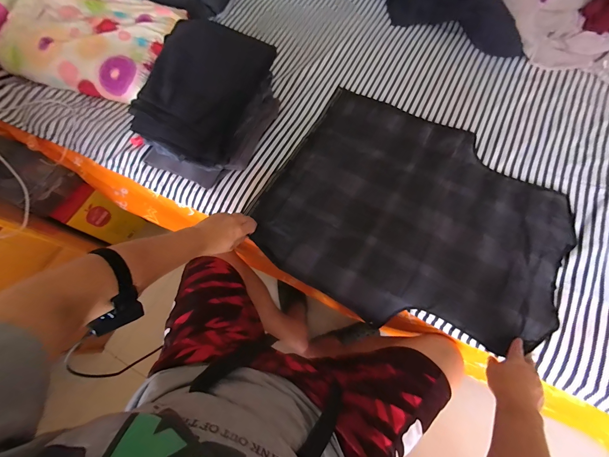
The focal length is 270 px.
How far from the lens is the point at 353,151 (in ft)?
2.369

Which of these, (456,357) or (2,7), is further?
(2,7)

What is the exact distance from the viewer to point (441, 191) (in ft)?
2.223

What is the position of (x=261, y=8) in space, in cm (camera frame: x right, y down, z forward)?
(-16.0, -82.2, 100.1)

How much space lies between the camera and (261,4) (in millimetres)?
1009

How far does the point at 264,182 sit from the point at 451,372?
1.991 ft

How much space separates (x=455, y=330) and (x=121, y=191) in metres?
0.998

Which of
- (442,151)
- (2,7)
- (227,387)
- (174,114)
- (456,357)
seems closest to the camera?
(227,387)

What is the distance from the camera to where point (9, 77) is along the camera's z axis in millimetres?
797

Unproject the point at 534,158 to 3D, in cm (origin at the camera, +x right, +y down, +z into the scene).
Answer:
(61.3, -18.7, 71.3)

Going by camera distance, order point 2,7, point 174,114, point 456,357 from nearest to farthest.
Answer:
1. point 456,357
2. point 174,114
3. point 2,7

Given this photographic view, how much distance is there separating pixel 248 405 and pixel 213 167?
1.693 feet

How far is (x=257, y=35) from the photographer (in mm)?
954

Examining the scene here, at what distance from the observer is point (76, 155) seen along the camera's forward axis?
773 mm

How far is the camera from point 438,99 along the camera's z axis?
0.800 m

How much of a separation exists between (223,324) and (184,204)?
0.350 metres

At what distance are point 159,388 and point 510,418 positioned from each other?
1.745 feet

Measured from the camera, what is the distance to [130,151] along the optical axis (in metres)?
0.743

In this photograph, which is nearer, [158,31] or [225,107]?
[225,107]

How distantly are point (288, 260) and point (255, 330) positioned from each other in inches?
6.56

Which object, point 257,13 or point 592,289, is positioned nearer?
point 592,289

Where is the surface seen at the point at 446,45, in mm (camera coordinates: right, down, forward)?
(467, -601, 880)

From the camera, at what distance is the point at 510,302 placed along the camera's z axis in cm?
57.2
